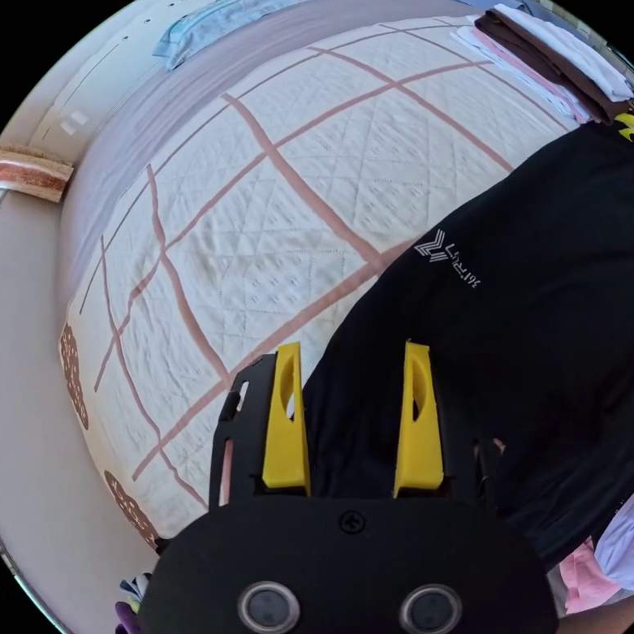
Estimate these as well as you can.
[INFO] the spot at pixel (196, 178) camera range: 257 millimetres
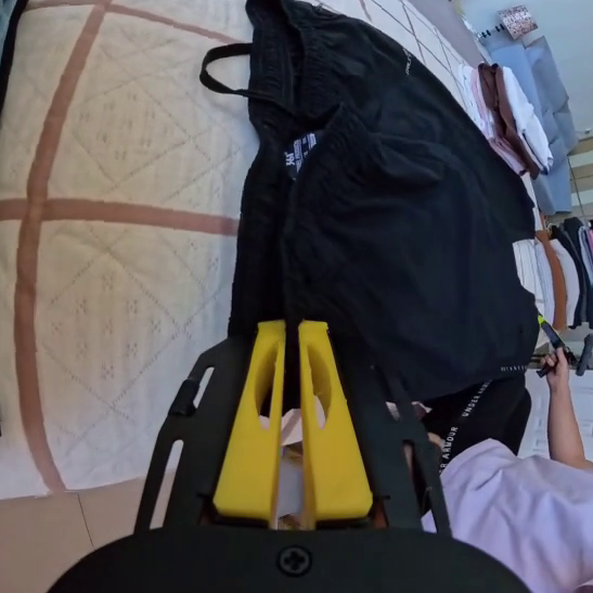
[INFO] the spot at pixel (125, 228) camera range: 149 millimetres
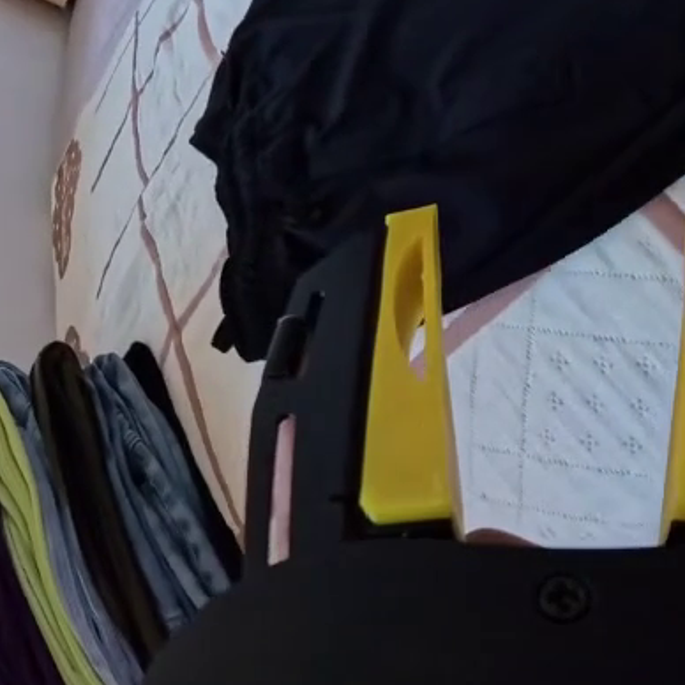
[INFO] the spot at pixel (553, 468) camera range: 200 millimetres
